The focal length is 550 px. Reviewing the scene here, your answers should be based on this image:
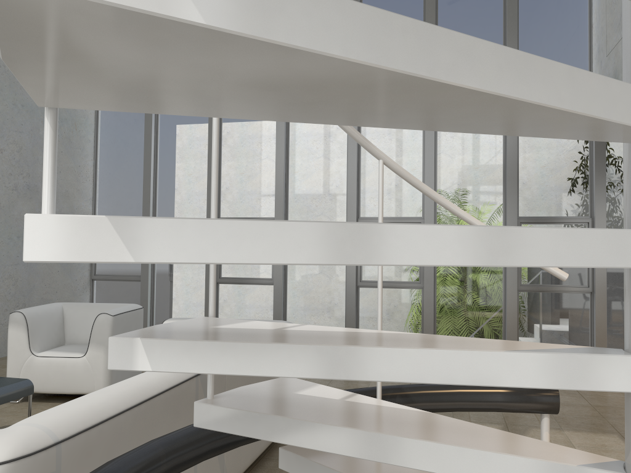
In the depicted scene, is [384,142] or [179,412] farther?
[384,142]

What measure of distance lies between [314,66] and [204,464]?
6.71 feet

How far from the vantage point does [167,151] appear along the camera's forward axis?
23.9 ft

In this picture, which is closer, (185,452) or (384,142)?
(185,452)

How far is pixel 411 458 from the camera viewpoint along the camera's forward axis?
1.06 metres

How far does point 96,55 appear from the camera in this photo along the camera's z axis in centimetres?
52

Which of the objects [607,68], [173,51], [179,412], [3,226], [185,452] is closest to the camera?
[173,51]

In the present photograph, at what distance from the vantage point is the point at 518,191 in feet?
20.5

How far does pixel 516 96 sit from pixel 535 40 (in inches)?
253

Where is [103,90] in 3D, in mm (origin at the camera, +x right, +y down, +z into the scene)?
(-244, -168, 631)

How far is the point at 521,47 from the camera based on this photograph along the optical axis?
631 cm

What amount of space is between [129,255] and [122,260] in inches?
0.4

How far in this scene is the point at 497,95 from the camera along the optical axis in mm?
627

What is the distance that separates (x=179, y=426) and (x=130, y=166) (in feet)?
19.7

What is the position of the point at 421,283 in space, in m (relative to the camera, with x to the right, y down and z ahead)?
(1.25, 0.56, 6.43)

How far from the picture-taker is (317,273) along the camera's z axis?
266 inches

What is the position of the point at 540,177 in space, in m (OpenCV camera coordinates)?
(2.55, -0.68, 6.21)

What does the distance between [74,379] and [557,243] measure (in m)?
4.09

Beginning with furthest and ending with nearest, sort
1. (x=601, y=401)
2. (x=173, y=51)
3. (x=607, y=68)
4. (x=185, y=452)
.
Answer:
(x=607, y=68) > (x=601, y=401) > (x=185, y=452) > (x=173, y=51)

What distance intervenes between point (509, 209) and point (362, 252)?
229 inches

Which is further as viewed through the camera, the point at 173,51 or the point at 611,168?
the point at 611,168

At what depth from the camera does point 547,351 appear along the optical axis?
90 centimetres

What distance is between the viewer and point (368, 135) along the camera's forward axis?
668cm
